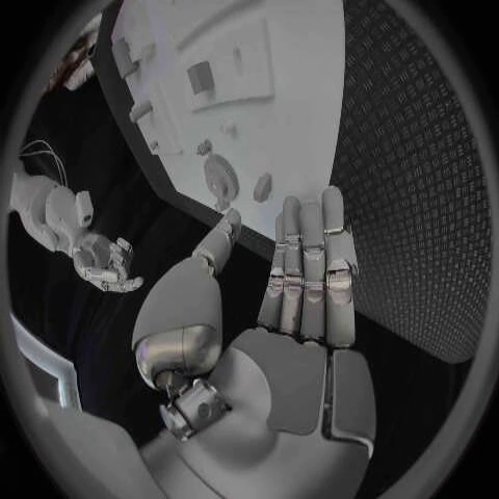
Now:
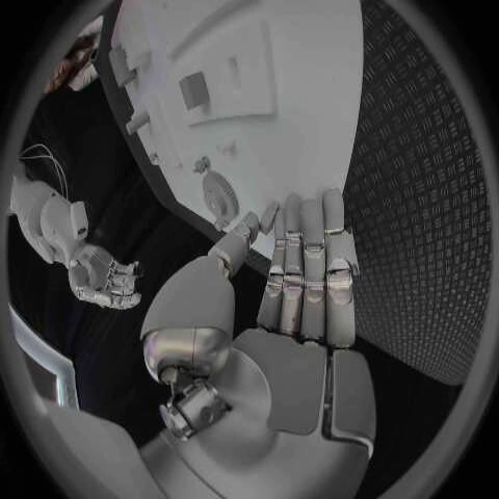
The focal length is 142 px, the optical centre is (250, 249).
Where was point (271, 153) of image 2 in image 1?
[270, 132]
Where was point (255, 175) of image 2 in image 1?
[254, 153]
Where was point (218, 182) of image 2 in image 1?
[220, 163]
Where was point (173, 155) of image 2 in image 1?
[174, 141]
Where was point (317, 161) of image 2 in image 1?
[310, 136]
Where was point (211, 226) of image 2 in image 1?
[211, 210]
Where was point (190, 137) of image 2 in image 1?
[193, 123]
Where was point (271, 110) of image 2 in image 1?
[270, 93]
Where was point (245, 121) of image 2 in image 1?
[246, 104]
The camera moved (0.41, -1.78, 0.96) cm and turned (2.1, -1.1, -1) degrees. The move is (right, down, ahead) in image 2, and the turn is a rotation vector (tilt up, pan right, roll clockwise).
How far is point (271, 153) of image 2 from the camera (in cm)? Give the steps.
Same point in image 1: (270, 132)
Lens distortion: too large to triangulate
Depth: about 10.0 cm
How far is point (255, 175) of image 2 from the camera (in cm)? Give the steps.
Same point in image 1: (254, 153)
Lens distortion: too large to triangulate
Depth: about 12.7 cm
